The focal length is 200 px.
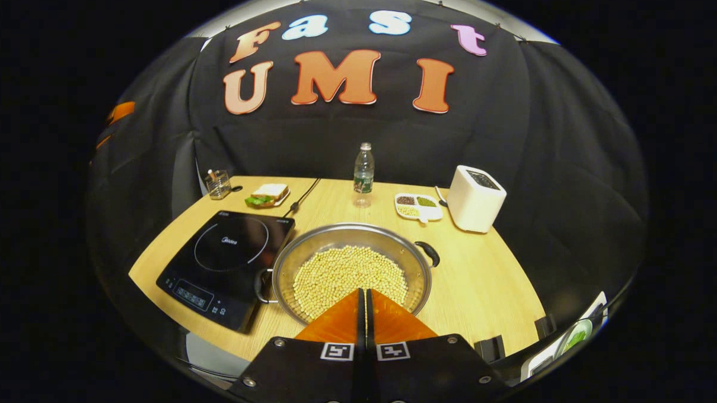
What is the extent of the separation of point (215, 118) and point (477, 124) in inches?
51.01

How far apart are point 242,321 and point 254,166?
2.836 ft

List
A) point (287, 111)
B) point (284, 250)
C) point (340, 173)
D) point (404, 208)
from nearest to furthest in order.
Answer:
point (284, 250)
point (404, 208)
point (287, 111)
point (340, 173)

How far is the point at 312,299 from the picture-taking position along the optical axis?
29.7 cm

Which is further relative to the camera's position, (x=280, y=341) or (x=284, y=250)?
(x=284, y=250)

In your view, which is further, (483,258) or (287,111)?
(287,111)

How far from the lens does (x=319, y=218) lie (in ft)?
1.80

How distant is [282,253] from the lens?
330mm

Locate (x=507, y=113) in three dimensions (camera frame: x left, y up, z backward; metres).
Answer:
(-0.708, 0.494, -0.605)

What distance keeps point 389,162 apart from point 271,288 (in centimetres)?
71.5

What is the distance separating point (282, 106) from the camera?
2.249ft

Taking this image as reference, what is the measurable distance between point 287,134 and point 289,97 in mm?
193

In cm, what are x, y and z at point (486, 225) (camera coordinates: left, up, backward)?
(-36.8, -7.5, -45.5)

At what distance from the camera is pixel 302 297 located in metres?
0.30

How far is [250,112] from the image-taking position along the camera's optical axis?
27.45 inches

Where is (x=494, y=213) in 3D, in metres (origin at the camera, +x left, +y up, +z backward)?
(-0.378, -0.032, -0.430)

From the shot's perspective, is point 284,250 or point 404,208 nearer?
point 284,250

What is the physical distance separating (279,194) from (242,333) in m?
0.49

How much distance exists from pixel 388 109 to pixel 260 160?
657 mm

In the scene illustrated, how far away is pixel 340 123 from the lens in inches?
28.70

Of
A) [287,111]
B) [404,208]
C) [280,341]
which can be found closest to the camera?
[280,341]

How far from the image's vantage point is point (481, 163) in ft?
2.50

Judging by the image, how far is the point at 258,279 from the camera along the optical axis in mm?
280
